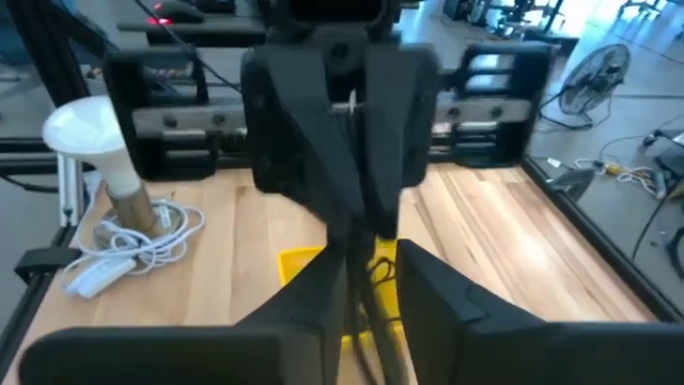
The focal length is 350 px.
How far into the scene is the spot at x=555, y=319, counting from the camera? The spot at x=555, y=319 sits about 42.2 centimetres away.
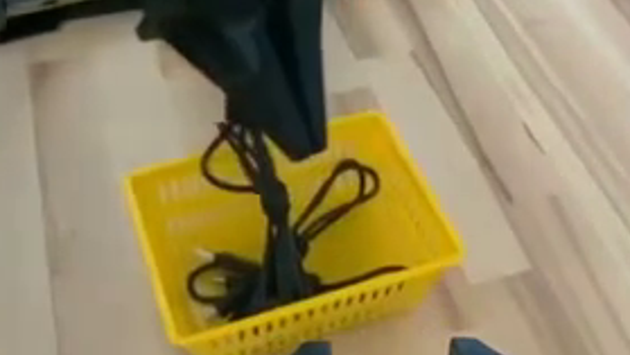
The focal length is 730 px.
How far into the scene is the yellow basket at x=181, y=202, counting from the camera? The yellow basket at x=181, y=202 sits about 41.9 centimetres away.
